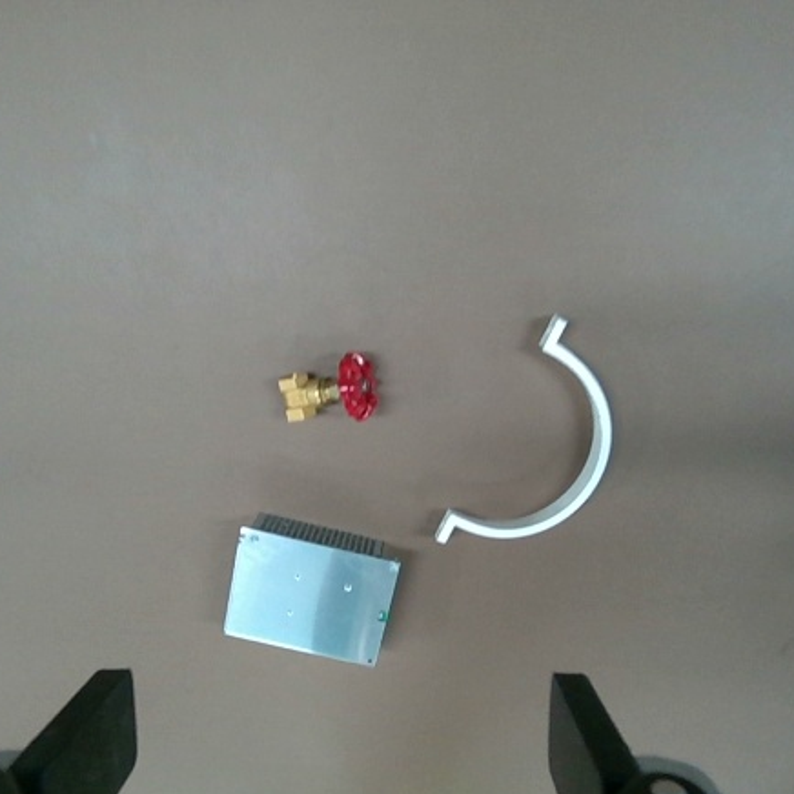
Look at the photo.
how far forward along the gripper's pointing direction is the red-handled brass valve at pixel (305, 392) relative to the finger tips
A rough figure will do. Use a full sentence. -> The remaining forward travel before the fingers are even with the red-handled brass valve at pixel (305, 392) is 387 mm.
how far forward along the gripper's pointing direction is the white curved bracket relative to the finger tips
A rough figure will do. Use a full sentence. -> The remaining forward travel before the fingers are even with the white curved bracket is 401 mm.
Quick one: lateral offset from the jaws to the white curved bracket? A rough figure will do. Use a full sentence. -> I need to move sideways to line up with the white curved bracket, and the move is 103 mm to the right.
